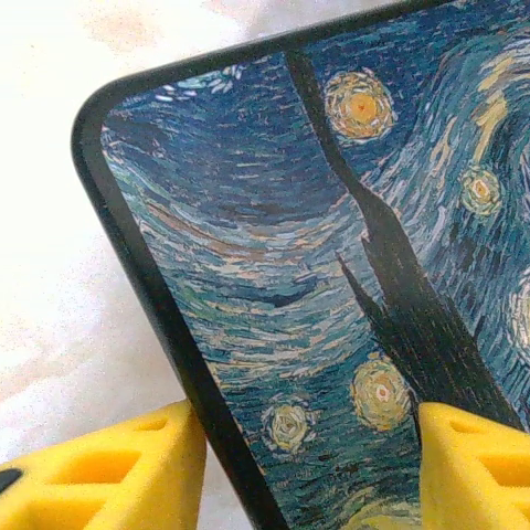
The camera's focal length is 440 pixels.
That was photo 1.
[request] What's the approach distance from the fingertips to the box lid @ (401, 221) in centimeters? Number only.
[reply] 2.3
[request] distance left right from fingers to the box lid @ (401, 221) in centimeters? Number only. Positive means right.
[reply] +2.0
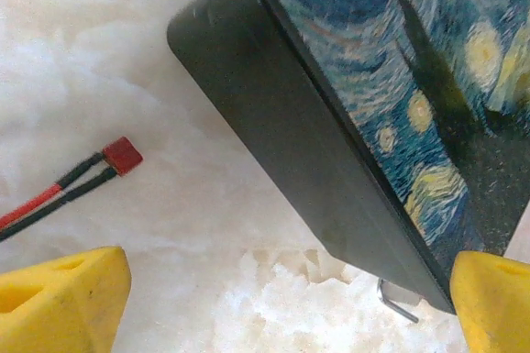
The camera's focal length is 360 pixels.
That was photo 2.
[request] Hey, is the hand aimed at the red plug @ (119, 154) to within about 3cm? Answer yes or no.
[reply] no
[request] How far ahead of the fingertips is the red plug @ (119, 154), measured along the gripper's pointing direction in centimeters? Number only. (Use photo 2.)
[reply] 5.9
